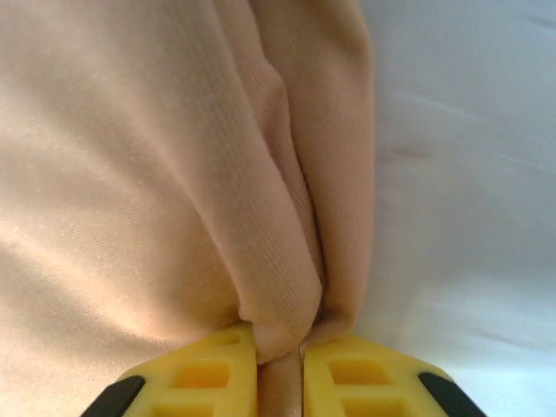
Q1. In the wrist camera image, what side-to-side and up-down translation aligns the tool tip with the tan cloth at (261, 261)?
A1. left 0cm and up 3cm

